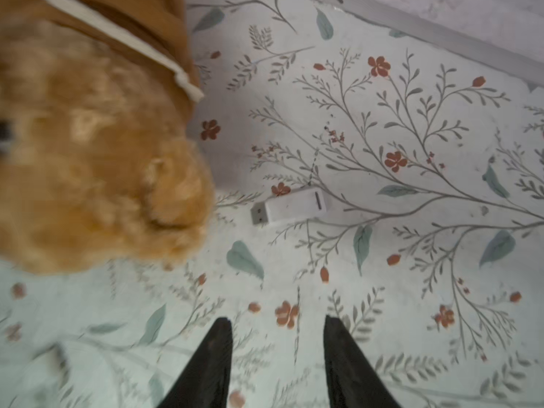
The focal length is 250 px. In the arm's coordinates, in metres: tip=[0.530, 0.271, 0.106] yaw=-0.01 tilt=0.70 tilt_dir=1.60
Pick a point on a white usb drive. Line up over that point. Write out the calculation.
White usb drive: at (288, 206)
Going straight down, the gripper lands at: (282, 299)
Offset right in the image ≈ 0.004 m
Offset up in the image ≈ 0.061 m
Image right, in the arm's axes = (cos(yaw), sin(yaw)) = (cos(-0.01), sin(-0.01)) = (1.000, -0.010)
Image up, in the arm's axes = (-sin(yaw), cos(yaw)) = (0.010, 1.000)
Move = offset right · image right + offset up · image up = 0.004 · (1.000, -0.010) + 0.061 · (0.010, 1.000) = (0.005, 0.061) m
New position = tip + move = (0.530, 0.271) + (0.005, 0.061) = (0.535, 0.332) m
Distance to move = √(0.005² + 0.061²) = 0.061 m
Already lined up (within 0.02 m)? 0.061 ≥ 0.02, so no
